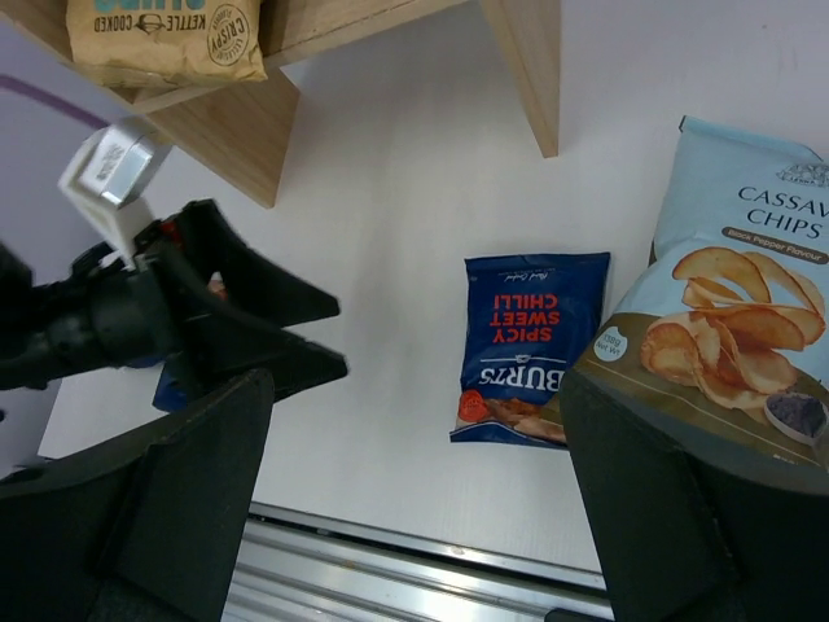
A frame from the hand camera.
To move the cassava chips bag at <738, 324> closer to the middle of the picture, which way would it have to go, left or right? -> Left
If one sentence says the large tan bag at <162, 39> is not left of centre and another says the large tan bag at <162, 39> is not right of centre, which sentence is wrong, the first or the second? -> The first
